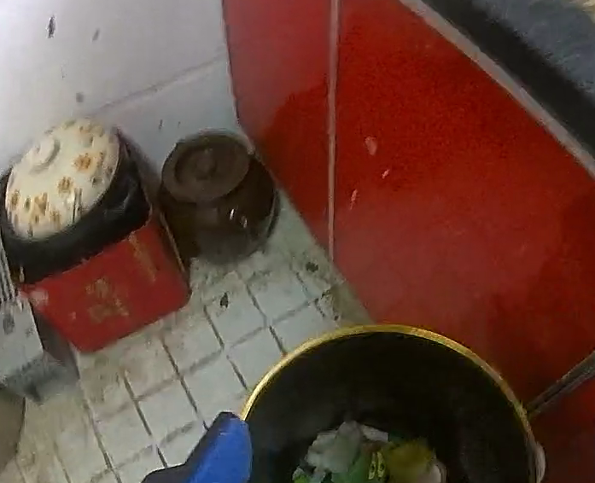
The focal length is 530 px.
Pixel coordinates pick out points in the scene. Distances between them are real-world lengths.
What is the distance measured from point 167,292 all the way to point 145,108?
1.131 ft

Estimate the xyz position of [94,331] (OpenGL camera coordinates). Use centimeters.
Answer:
(-38.5, -15.7, -91.7)

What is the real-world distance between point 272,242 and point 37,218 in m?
0.49

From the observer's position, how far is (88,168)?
0.76 metres

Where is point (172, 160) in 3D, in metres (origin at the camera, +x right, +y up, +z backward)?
(-0.236, 0.149, -0.949)

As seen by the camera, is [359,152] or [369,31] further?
[359,152]

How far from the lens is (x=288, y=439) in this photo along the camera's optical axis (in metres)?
0.54

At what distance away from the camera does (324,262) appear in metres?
1.05

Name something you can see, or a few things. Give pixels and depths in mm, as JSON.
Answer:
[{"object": "red box", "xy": [111, 297], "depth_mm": 868}, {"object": "trash bin", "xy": [388, 476], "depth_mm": 560}, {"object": "flowered lid", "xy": [60, 182], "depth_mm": 749}, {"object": "red cabinet doors", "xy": [461, 169], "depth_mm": 395}, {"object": "brown jar", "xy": [218, 194], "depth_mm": 902}]

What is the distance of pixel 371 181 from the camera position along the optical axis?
0.58 meters

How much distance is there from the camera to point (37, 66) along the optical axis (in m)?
0.76

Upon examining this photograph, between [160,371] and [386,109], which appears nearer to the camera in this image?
[386,109]

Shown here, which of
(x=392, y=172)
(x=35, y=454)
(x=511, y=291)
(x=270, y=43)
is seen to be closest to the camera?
(x=511, y=291)

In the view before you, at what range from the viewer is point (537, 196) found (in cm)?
31.9

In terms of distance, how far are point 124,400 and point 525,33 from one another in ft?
2.99

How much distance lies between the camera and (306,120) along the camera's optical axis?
0.69m

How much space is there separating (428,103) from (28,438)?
37.03 inches

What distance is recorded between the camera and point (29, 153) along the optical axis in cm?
78.3
